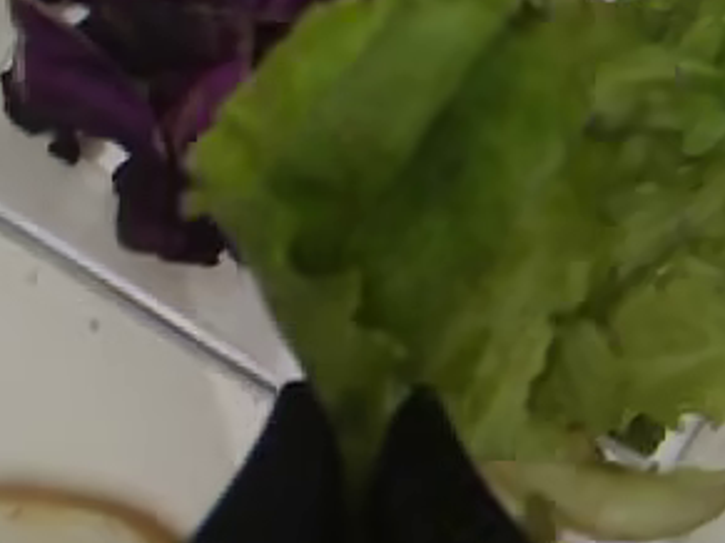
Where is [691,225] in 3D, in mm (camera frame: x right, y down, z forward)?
(65, -9, 242)

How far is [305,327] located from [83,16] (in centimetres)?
16.8

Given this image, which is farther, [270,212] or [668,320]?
[668,320]

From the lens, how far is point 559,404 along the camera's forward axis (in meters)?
0.243

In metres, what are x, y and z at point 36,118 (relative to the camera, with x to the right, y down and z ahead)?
(-0.072, -0.034, 0.266)

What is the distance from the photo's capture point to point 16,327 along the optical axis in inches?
11.37

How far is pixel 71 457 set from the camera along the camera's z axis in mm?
293

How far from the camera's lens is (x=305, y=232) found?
112 mm

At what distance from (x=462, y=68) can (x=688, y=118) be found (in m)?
0.139

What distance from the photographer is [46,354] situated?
28.9cm

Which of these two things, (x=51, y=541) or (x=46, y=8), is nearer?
(x=46, y=8)

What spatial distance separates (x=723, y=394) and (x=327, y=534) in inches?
6.52

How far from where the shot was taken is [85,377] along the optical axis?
0.289 meters

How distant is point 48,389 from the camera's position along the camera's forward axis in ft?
0.954

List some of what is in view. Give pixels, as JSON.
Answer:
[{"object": "lettuce", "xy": [556, 210]}]

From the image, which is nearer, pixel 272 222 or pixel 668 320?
pixel 272 222

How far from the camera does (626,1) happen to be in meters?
0.248

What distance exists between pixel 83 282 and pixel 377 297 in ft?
0.602
